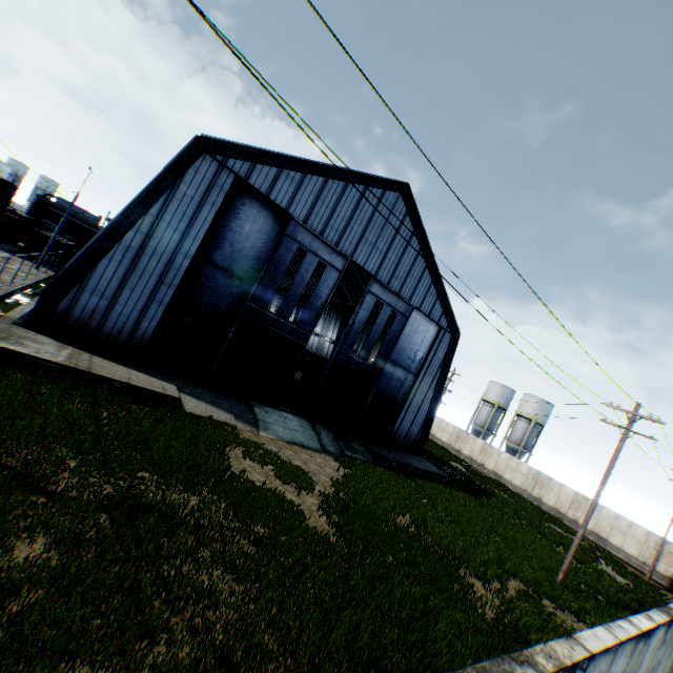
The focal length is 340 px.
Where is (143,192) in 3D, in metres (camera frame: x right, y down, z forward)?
(-8.53, -6.35, 14.88)

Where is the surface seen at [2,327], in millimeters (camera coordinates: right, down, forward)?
(-12627, -338, 12727)

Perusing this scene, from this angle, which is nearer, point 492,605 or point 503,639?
point 503,639

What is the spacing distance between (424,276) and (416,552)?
60.3 ft

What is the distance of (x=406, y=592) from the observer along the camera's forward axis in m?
9.59

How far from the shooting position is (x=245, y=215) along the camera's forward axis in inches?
715

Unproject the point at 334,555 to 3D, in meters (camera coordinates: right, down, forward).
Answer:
(-0.04, 6.24, 9.57)

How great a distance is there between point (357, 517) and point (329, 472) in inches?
158

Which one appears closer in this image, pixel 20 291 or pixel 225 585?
pixel 225 585

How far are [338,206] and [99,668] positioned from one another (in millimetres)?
20324

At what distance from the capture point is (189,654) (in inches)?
199

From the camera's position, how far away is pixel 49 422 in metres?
9.12

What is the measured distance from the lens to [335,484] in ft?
49.4

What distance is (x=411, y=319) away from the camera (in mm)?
25625

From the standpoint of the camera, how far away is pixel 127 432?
434 inches

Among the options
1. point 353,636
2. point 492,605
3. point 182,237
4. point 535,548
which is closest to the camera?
point 353,636

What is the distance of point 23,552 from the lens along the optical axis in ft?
18.9

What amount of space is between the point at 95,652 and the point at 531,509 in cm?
3941

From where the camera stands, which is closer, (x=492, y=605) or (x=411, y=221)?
(x=492, y=605)

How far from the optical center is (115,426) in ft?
34.3

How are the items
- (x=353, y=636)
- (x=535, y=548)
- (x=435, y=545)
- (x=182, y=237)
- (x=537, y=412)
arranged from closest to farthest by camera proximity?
(x=353, y=636)
(x=435, y=545)
(x=182, y=237)
(x=535, y=548)
(x=537, y=412)

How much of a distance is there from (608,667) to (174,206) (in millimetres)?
19153

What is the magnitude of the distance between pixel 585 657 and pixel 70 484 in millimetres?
9731
